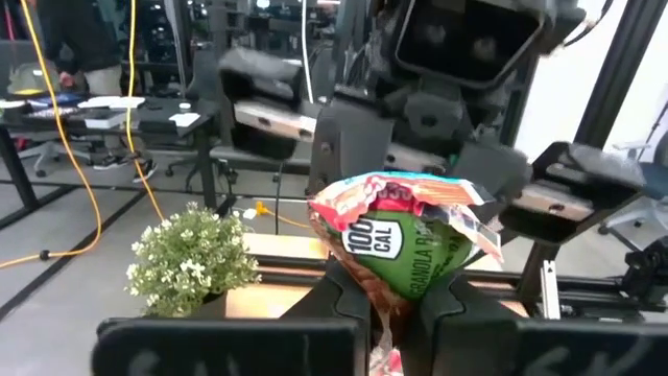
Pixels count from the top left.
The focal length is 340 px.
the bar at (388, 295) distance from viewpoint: 75 millimeters
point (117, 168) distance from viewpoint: 3377 millimeters
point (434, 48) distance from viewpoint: 145 millimeters
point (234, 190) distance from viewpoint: 2919 millimeters
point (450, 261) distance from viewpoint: 74 millimeters
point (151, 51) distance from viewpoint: 3002 millimeters
